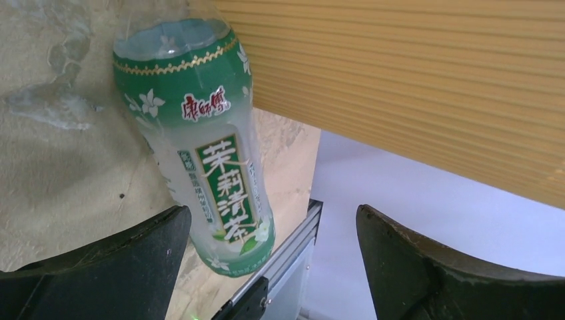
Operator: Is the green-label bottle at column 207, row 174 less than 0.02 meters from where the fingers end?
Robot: No
